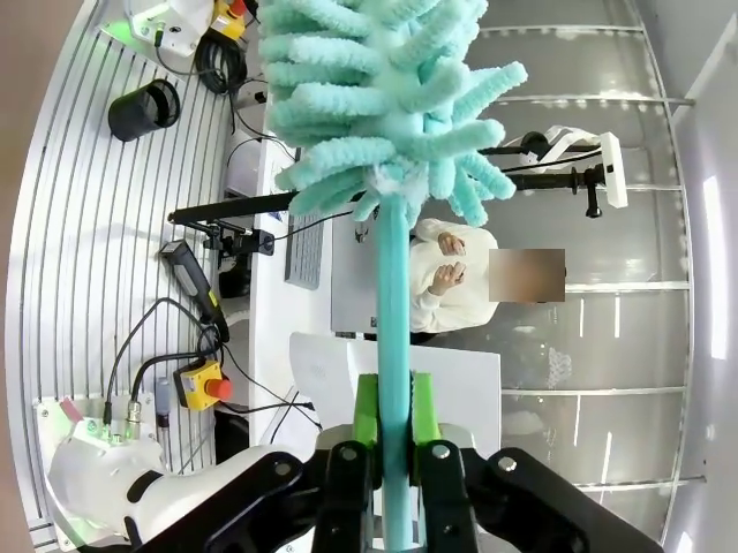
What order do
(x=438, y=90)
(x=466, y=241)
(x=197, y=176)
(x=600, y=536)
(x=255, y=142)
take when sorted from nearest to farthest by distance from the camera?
1. (x=600, y=536)
2. (x=438, y=90)
3. (x=197, y=176)
4. (x=255, y=142)
5. (x=466, y=241)

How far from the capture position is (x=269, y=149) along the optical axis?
833mm

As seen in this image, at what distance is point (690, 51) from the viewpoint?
1732 millimetres

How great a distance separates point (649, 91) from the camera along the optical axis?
6.820 feet

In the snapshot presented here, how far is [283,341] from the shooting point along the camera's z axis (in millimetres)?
885

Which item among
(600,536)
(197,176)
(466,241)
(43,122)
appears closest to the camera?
(600,536)

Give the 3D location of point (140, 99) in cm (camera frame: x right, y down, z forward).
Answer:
(-35.8, -28.6, 54.0)

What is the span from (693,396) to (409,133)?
2.71 metres

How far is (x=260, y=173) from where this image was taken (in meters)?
0.82

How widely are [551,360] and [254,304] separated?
199.1 cm

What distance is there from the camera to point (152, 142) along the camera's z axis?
0.66 metres

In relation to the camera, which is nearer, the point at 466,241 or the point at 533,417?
the point at 466,241

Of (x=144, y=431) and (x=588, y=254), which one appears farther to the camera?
(x=588, y=254)

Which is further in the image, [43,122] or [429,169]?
[43,122]

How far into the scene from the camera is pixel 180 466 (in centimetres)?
70.1

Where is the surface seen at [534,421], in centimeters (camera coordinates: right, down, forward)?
(97.7, 82.1, 226.4)

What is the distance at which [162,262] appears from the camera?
693 millimetres

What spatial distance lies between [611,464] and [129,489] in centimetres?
253.6

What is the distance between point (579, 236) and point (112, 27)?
2430mm

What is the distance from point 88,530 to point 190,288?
1.560 ft

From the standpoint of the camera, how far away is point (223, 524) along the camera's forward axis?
2.95 inches

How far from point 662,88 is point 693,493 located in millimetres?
2573

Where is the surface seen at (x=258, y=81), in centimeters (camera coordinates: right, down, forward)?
(-25.4, -46.2, 85.8)
